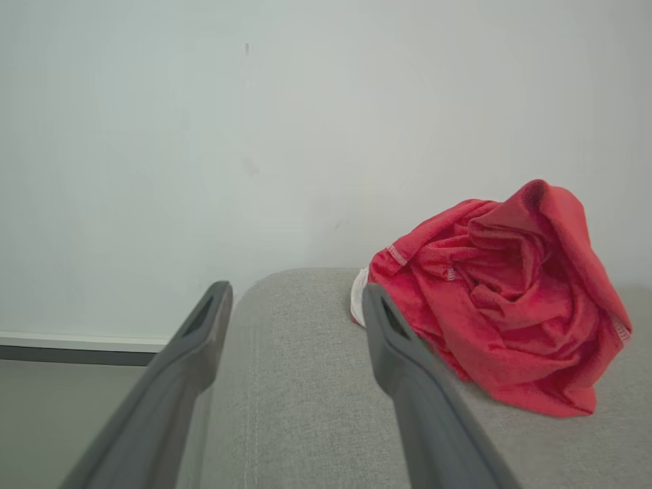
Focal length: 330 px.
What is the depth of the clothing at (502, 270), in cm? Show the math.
Physical size ≈ 17.1 cm
Endpoints: (446, 210), (599, 376)
Apparent size = √((599 - 446)² + (376 - 210)²) = 226 px
Depth = focal length · physical size / apparent size = 330 · 17.1 / 226 = 25.0 cm
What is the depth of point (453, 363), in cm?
27.6
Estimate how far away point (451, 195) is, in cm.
57.1
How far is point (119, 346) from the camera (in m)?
0.650
